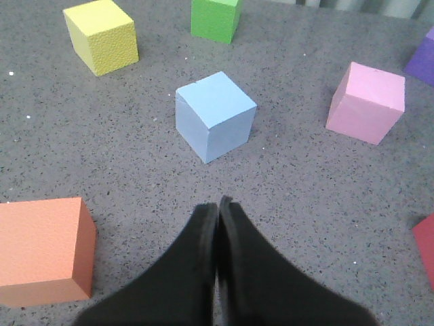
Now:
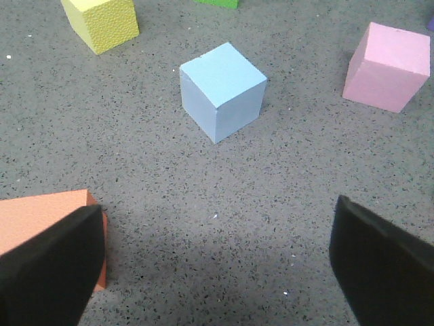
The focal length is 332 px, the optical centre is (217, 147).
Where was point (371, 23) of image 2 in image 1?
[352, 63]
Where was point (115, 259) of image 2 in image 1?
[101, 269]
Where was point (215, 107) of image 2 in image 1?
[208, 128]
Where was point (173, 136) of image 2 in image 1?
[166, 155]
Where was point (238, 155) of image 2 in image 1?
[226, 176]
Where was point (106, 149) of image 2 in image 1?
[99, 164]
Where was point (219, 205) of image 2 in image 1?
hidden
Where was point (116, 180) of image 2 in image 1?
[108, 193]
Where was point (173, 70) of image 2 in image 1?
[169, 94]
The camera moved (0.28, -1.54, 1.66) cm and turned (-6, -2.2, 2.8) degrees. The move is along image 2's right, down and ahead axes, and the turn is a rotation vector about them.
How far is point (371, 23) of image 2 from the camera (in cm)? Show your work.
Same point in image 1: (352, 63)
Lens distortion: small
With the camera's turn undone = (352, 63) rotated by (6, 2.2, -2.8) degrees = (367, 16)
Disparity in y = 16 - 23 = -7 px, too small to triangulate
Estimated depth ≈ 35.4 cm
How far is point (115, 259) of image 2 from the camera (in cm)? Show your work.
Same point in image 1: (101, 269)
Lens distortion: small
With the camera's turn undone = (101, 269) rotated by (6, 2.2, -2.8) degrees = (124, 235)
Disparity in y = 235 - 259 = -24 px
Pixels from centre = 235 - 147 = 88 px
Depth = (focal length · move down - pixels from centre · move ahead) / disparity = (332 · (-1.54) - 88 · 1.66) / (-24) = (-511.28 - 146.08) / (-24) = -657.36 / (-24) = 27.4 cm
